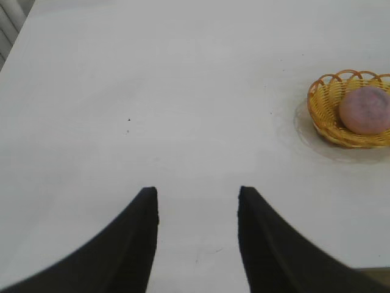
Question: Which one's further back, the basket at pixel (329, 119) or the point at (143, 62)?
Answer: The point at (143, 62)

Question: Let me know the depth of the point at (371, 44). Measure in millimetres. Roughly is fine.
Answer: 531 millimeters

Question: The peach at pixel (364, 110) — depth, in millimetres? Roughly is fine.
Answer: 378 millimeters

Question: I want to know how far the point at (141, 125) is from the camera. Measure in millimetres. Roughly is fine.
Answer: 418 millimeters

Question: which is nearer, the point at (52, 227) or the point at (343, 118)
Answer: The point at (52, 227)

